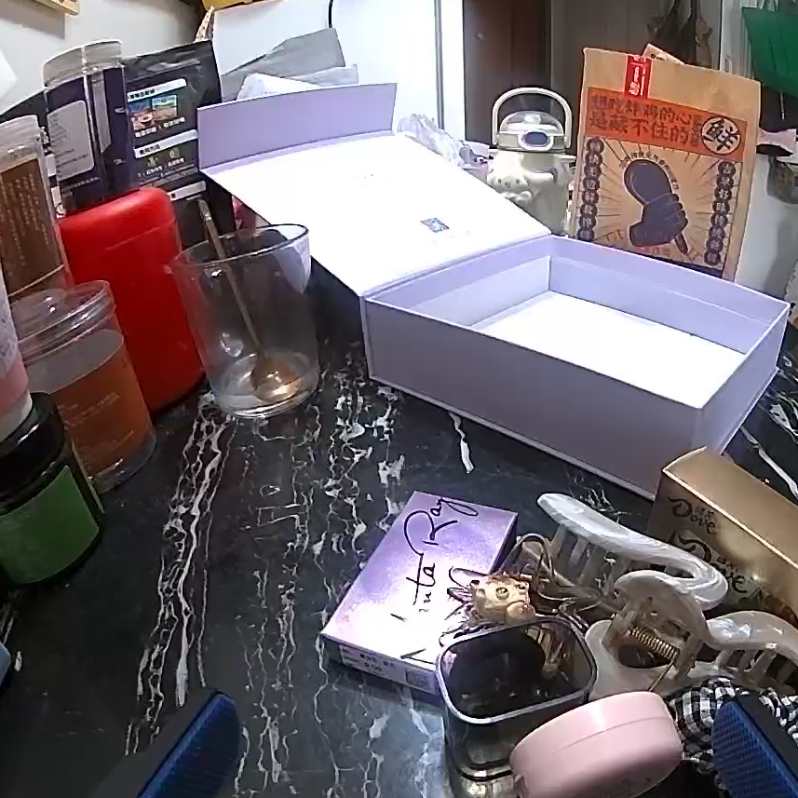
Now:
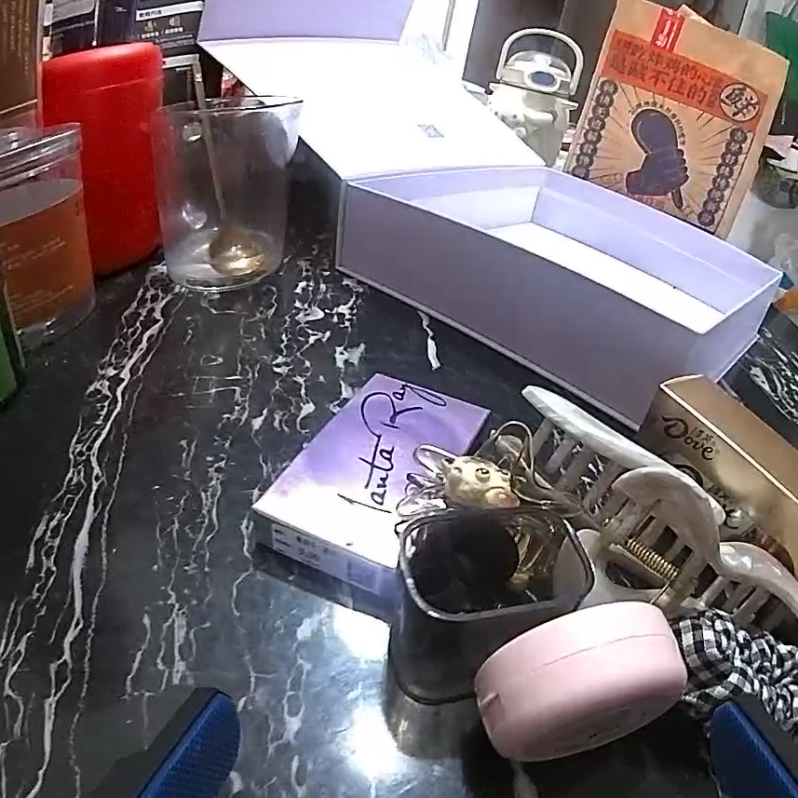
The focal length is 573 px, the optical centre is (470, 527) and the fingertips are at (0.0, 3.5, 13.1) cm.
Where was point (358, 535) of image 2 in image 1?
[410, 648]
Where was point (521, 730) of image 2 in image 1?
out of view
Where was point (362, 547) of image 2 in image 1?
[416, 657]
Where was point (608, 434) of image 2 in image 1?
[614, 530]
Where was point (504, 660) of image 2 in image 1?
[527, 749]
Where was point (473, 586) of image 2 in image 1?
[509, 679]
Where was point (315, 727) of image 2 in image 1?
out of view
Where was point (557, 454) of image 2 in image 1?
[575, 552]
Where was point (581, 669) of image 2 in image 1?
[590, 751]
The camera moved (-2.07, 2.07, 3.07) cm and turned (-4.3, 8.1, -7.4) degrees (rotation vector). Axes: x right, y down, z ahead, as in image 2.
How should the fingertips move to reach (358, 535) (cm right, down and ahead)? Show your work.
In image 1: (410, 648)
Lens distortion: small
Corrected for the turn = (410, 648) rotated by (4.3, -8.1, 7.4) degrees = (315, 592)
Shift in y = 592 - 535 = 57 px
Pixels from centre = 592 - 527 = 65 px
Depth = (focal length · move down - pixels from centre · move ahead) / shift = (573 · 2.07 - 65 · 3.07) / 57 = (1186.11 - 199.55) / 57 = 986.56 / 57 = 17.3 cm
Right of the camera = (x - centre x) · depth / focal length = (358 - 470) · 17.3 / 573 = -3.4 cm
Down from the camera = (y - centre y) · depth / focal length = (535 - 527) · 17.3 / 573 = 0.2 cm
From the fingertips = (right, down, depth) - fingertips = (-3.4, 0.2, 17.3) - (0.0, 3.5, 13.1) = (-3.4, -3.3, 4.2) cm
Would closing now pinch that exact spot? no
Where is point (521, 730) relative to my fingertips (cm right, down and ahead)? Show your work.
In image 1: out of view, so can't triangulate
Depth by eye ≈ 11.5 cm
Right of the camera ≈ 1.1 cm
Down from the camera ≈ 4.3 cm
From the fingertips = (right, down, depth) - fingertips = (1.1, 4.3, 11.5) - (0.0, 3.5, 13.1) = (1.1, 0.8, -1.6) cm
Would closing now pinch that exact spot? yes
